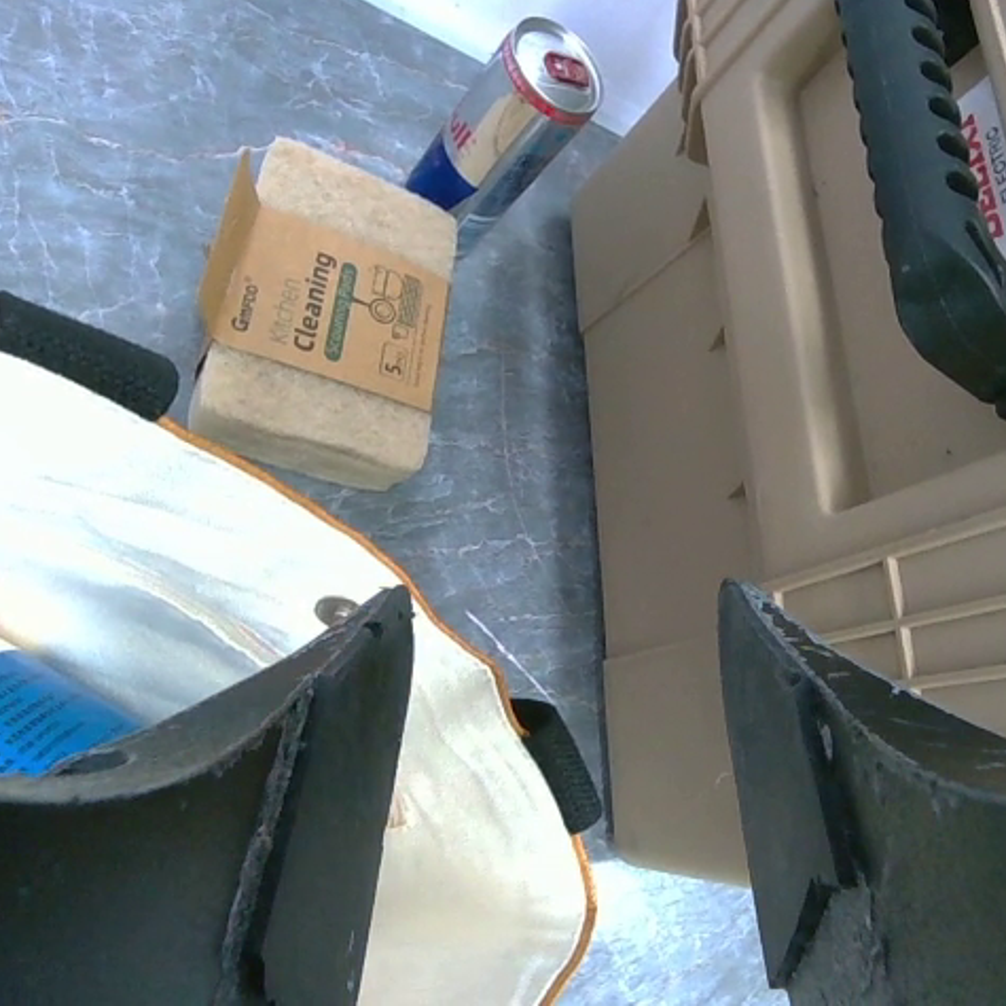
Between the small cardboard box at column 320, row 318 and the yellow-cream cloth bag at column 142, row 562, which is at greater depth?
Of the small cardboard box at column 320, row 318 and the yellow-cream cloth bag at column 142, row 562, the more distant from the viewpoint is the small cardboard box.
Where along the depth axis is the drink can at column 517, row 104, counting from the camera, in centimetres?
Relative to the camera, the drink can at column 517, row 104 sits at a depth of 38.2 centimetres.
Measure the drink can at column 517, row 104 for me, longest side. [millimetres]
Along its longest axis, the drink can at column 517, row 104 measures 107 millimetres.
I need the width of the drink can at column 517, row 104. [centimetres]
The drink can at column 517, row 104 has a width of 5.2 centimetres.
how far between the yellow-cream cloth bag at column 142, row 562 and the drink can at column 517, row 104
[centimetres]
The real-world distance between the yellow-cream cloth bag at column 142, row 562 and the drink can at column 517, row 104 is approximately 27.8 centimetres.
